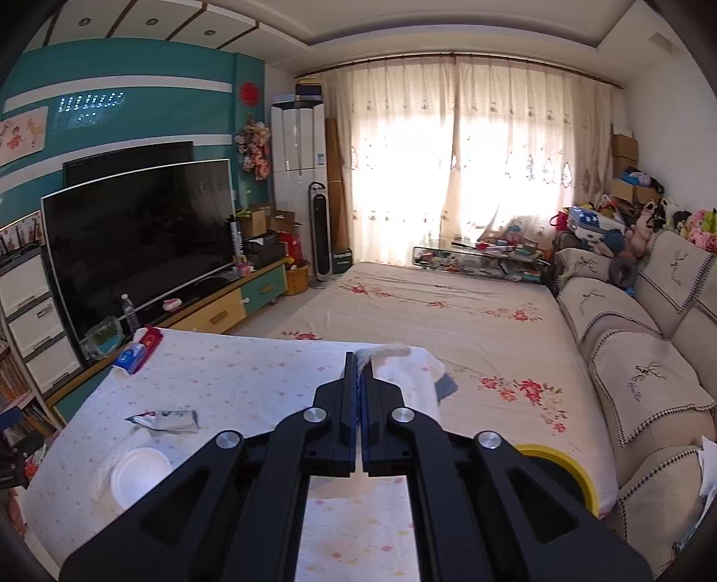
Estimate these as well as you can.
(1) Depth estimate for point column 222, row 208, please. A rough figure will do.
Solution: 1.9 meters
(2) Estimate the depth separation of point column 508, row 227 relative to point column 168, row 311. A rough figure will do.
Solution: 0.9 meters
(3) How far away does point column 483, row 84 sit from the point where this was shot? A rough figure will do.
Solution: 1.8 meters
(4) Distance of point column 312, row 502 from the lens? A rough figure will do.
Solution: 0.2 meters
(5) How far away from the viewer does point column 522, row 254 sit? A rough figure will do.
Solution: 2.1 meters
